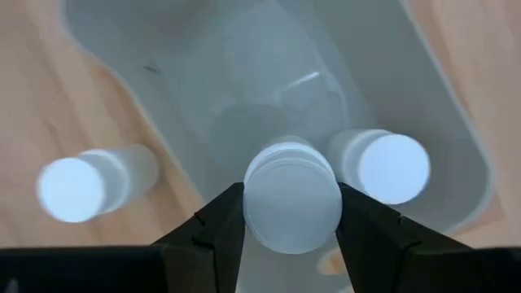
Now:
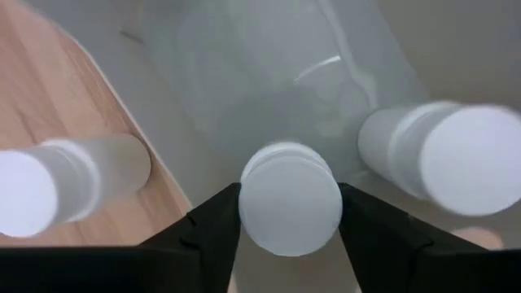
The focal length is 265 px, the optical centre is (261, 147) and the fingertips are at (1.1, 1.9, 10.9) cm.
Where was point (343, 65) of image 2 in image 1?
[320, 80]
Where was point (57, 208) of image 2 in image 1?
[103, 200]
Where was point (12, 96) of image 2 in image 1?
[45, 114]
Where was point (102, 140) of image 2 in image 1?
[124, 149]
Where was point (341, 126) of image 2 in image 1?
[319, 132]
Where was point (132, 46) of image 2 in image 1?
[152, 77]
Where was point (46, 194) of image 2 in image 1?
[94, 191]
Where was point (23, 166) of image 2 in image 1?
[78, 170]
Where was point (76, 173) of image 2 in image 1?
[114, 175]
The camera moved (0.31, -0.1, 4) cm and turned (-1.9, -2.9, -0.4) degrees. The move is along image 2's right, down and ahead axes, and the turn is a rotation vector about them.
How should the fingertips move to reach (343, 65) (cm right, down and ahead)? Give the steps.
Match in image 1: (320, 80)
Lens distortion: too large to triangulate
Depth: about 14.9 cm
Right of the camera = (x - centre x) * depth / focal length = (343 - 261) * 14.9 / 265 = 4.6 cm
Down from the camera = (y - centre y) * depth / focal length = (65 - 147) * 14.9 / 265 = -4.6 cm
Offset = (right, down, depth) - fingertips = (4.6, -4.6, 14.9) - (1.1, 1.9, 10.9) = (3.5, -6.5, 4.0) cm
Between the fingers? no
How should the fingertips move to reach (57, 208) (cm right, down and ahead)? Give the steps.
Match in image 1: (103, 200)
Lens distortion: small
With the camera's turn undone = (103, 200) rotated by (1.9, 2.9, 0.4) degrees = (121, 189)
Parallax in x = 121 - 57 = 64 px
Pixels from centre = 121 - 261 = -140 px
Depth = (focal length * move right - pixels from centre * move ahead) / parallax = (265 * 0.31 - (-140) * 4) / 64 = (82.15 - (-560)) / 64 = 642.15 / 64 = 10.0 cm
Right of the camera = (x - centre x) * depth / focal length = (57 - 261) * 10.0 / 265 = -7.7 cm
Down from the camera = (y - centre y) * depth / focal length = (208 - 147) * 10.0 / 265 = 2.3 cm
Offset = (right, down, depth) - fingertips = (-7.7, 2.3, 10.0) - (1.1, 1.9, 10.9) = (-8.8, 0.4, -0.9) cm
Between the fingers? no
